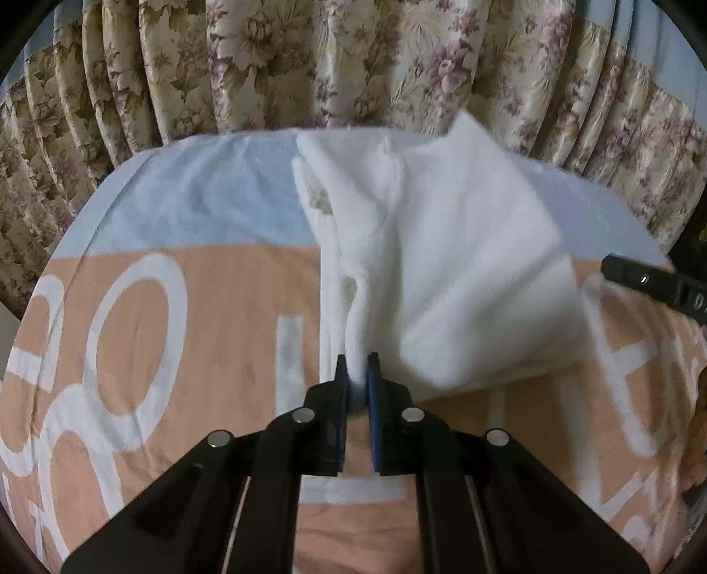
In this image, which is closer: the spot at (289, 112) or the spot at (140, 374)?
the spot at (140, 374)
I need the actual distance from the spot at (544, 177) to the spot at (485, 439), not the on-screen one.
~44.7 centimeters
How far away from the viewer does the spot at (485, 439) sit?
~6.3 centimeters
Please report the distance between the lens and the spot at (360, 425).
~13.4 centimeters
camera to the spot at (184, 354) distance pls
~14.7 centimeters
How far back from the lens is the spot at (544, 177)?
~34.1 centimeters
